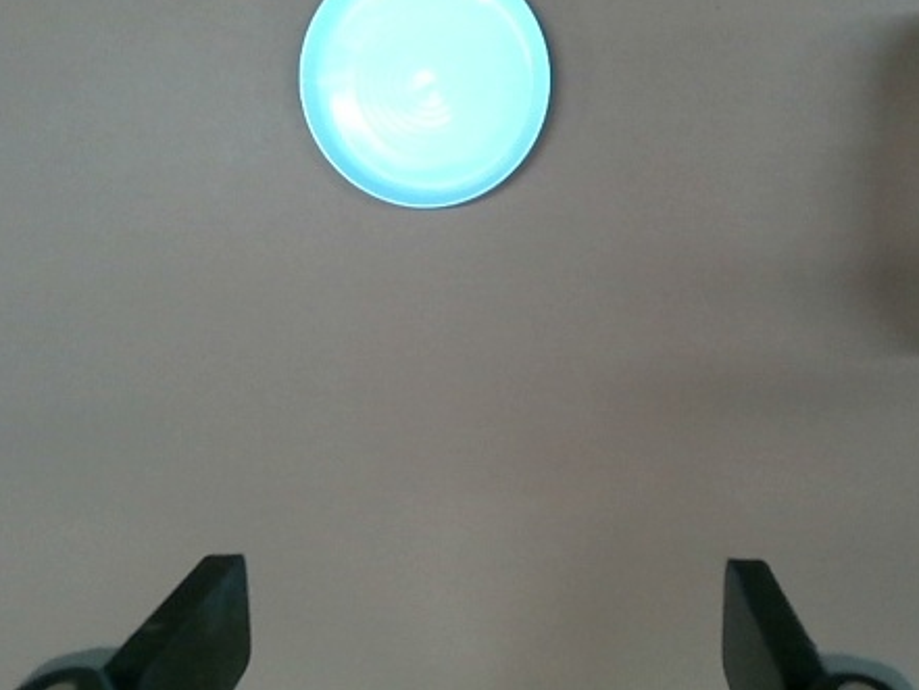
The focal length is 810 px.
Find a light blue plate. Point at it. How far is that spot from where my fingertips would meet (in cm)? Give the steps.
Where the fingertips would meet: at (485, 604), depth ≈ 16.4 cm
Light blue plate: at (426, 80), depth ≈ 60.2 cm
Forward = object depth - fingertip depth = 60.2 - 16.4 = 43.8 cm
Right of the fingertips ≈ -7.2 cm
Down from the fingertips ≈ -22.5 cm
Distance = √(forward² + right² + down²) = √(43.8² + (-7.2)² + (-22.5)²) = 49.8 cm
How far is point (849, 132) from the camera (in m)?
0.606
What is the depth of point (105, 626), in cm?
68.4
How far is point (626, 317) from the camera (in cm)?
63.2
